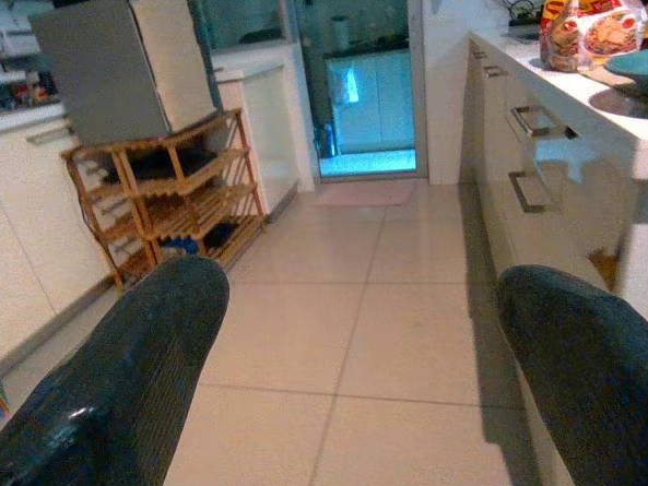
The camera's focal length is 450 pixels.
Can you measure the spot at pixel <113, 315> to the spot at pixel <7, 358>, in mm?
1638
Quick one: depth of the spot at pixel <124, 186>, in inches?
59.1
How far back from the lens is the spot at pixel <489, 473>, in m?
0.910
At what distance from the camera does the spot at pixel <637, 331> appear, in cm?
6.7
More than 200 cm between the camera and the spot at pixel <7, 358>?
no
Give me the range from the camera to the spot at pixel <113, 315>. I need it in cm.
7.2
